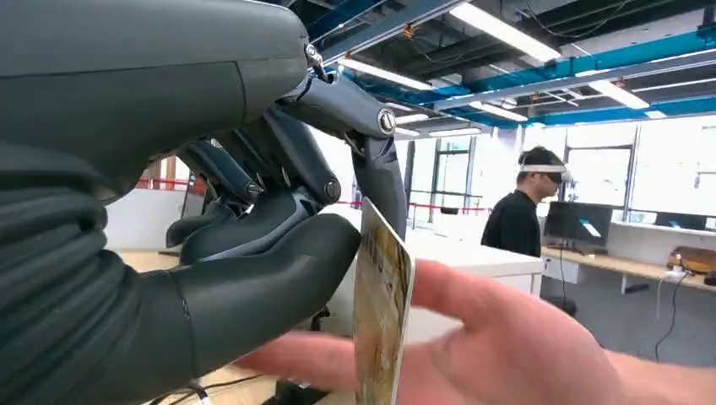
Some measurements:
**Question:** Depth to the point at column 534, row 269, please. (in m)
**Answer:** 0.434 metres

